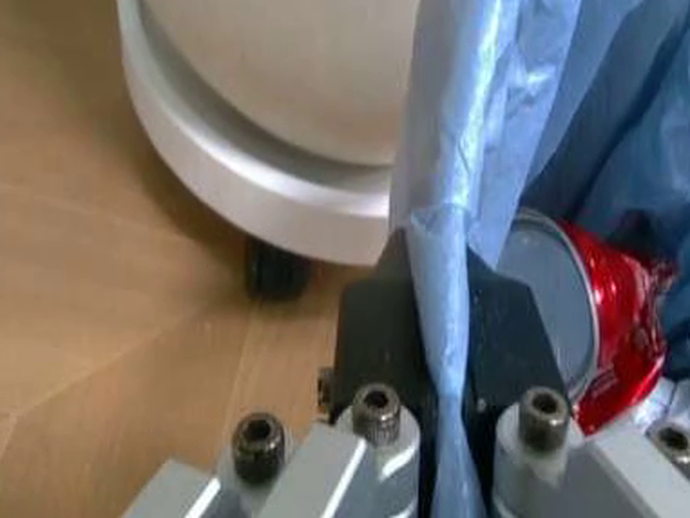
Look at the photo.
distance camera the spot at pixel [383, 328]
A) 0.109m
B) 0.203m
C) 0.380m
A
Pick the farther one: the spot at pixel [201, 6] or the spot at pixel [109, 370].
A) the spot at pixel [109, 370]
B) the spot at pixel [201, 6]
A
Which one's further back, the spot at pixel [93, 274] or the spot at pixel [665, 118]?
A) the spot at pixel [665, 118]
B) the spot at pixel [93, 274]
B
